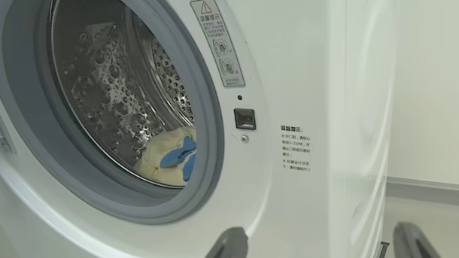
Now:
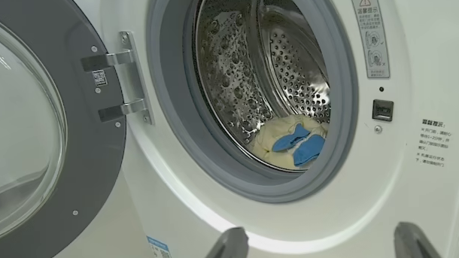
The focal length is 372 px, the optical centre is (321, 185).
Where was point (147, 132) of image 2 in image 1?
[9, 161]
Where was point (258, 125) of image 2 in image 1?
[146, 141]
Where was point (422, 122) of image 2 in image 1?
[281, 129]
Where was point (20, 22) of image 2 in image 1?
out of view
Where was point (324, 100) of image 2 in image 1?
hidden
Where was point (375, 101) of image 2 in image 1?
[236, 110]
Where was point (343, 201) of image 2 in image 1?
[227, 215]
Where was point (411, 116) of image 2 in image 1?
[270, 123]
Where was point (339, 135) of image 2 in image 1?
[208, 148]
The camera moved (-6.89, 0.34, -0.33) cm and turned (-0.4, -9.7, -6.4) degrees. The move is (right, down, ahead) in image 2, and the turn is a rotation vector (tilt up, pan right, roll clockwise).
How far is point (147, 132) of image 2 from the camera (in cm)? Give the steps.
Same point in image 1: (9, 161)
Lens distortion: too large to triangulate
Depth by eye ≈ 60.5 cm
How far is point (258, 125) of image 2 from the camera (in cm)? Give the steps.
Same point in image 1: (146, 141)
Lens distortion: small
With the camera's turn undone = (146, 141) rotated by (0.4, 9.7, 6.4) degrees = (223, 126)
Disparity in x = 223 - 258 = -35 px
Pixels from centre = 223 - 321 = -98 px
Depth = (focal length * move right - pixels from centre * move ahead) / disparity = (372 * (-6.89) - (-98) * (-0.33)) / (-35) = (-2563.08 - 32.34) / (-35) = -2595.42 / (-35) = 74.2 cm
